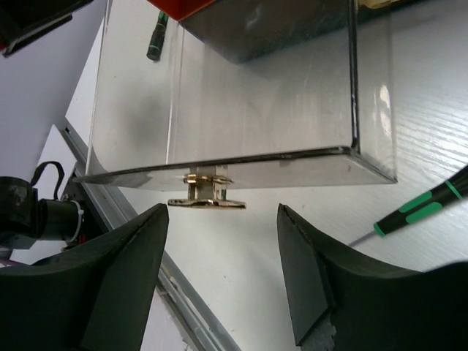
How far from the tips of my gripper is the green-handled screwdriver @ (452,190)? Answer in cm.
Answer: 13.2 cm.
